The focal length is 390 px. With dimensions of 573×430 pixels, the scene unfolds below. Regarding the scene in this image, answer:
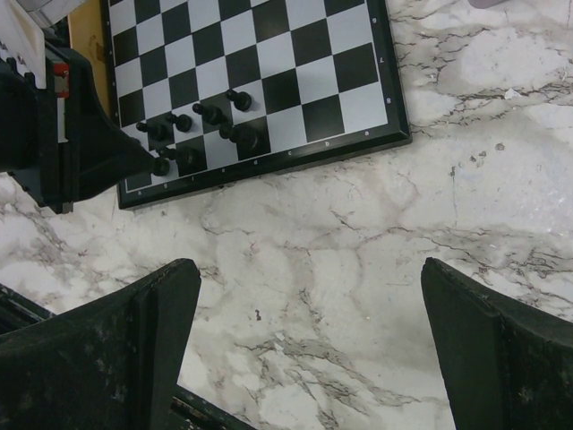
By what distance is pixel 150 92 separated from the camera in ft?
1.24

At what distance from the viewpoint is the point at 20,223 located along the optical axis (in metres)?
0.48

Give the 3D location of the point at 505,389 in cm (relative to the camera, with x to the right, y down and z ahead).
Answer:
(4.6, 3.7, 7.7)

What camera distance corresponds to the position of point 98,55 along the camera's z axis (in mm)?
403

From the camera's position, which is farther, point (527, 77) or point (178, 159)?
point (178, 159)

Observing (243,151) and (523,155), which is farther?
(243,151)

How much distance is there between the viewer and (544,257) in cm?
24.2

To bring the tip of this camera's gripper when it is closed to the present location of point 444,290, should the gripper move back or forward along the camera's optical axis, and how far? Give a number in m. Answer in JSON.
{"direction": "back", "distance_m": 0.032}

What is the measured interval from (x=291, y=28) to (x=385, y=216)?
0.558 ft

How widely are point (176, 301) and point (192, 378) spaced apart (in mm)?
267

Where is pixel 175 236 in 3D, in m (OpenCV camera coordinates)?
(-0.104, 0.021, 0.378)

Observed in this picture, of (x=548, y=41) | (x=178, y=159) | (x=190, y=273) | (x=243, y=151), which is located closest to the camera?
(x=190, y=273)

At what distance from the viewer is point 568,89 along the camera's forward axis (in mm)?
241

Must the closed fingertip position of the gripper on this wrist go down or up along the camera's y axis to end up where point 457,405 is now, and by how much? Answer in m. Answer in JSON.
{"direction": "down", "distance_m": 0.035}

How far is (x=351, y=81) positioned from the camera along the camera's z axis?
291 mm

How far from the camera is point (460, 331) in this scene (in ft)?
0.34

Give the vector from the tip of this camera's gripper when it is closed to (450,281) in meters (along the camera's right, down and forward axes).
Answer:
(0.041, 0.000, -0.037)

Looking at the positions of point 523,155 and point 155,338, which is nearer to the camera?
point 155,338

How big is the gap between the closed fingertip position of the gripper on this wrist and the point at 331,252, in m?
0.16

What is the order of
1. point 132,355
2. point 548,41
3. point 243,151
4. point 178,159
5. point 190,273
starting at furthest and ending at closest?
point 178,159
point 243,151
point 548,41
point 190,273
point 132,355

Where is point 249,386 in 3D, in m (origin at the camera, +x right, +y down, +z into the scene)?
(-0.031, 0.148, 0.336)

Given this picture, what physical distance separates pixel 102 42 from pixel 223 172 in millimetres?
206

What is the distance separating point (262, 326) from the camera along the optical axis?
0.33 meters

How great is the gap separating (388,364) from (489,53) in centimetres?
23.8

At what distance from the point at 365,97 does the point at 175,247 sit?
22.2 centimetres

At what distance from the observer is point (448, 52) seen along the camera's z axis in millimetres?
276
